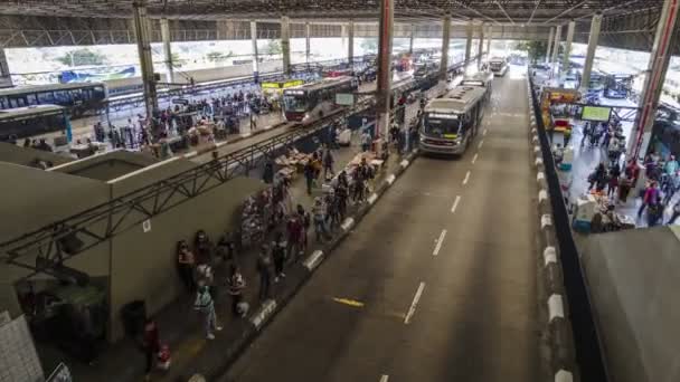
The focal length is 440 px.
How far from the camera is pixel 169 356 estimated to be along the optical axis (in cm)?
936

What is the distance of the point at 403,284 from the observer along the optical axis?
12.6 meters

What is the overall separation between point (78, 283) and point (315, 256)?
6.38 metres

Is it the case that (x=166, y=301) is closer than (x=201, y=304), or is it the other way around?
(x=201, y=304)

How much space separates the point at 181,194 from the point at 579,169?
2266cm

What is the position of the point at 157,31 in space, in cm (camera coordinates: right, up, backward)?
(-2213, 1929, -5322)

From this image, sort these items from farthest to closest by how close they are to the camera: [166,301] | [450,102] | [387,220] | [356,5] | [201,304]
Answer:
[356,5] > [450,102] > [387,220] > [166,301] > [201,304]

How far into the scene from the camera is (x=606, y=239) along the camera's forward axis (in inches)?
495

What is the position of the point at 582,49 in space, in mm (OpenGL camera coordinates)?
(43437, 25380, -78875)

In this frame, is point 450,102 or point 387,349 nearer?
point 387,349

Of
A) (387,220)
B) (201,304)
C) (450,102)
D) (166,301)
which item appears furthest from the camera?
(450,102)

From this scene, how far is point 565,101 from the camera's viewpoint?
3300 cm

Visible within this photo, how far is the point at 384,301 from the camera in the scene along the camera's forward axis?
463 inches

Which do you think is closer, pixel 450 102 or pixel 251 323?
pixel 251 323

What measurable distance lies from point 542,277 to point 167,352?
33.9 feet

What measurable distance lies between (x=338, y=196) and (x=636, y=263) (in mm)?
9291

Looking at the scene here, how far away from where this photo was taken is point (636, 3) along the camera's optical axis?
34969mm

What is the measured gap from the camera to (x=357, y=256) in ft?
46.8

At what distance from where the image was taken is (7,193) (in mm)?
8211

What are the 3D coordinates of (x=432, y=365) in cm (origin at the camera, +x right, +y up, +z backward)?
(198, -375, -942)

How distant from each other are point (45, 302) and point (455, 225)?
12.9 metres

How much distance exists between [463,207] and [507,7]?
29.4 m

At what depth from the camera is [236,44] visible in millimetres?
72500
